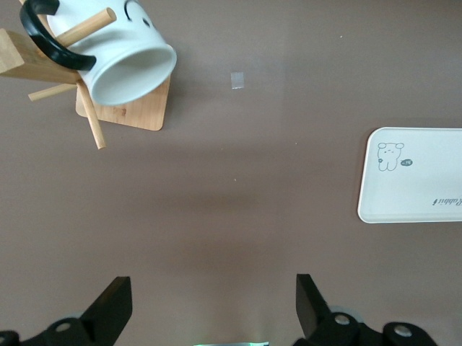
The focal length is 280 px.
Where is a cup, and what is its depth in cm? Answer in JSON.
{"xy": [125, 54], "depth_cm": 23.7}
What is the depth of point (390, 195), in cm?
63.1
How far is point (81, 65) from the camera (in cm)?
23.2
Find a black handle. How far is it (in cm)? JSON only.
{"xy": [73, 60], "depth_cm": 22.5}
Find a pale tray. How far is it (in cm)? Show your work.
Pixel: (411, 184)
Endpoints: (410, 128), (410, 222)
Size in the image = 222 - 128 = 94 px
True size ≈ 22.0 cm
Distance = focal length * true size / size in the image = 280 * 22.0 / 94 = 65.5 cm
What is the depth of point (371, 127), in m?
0.587
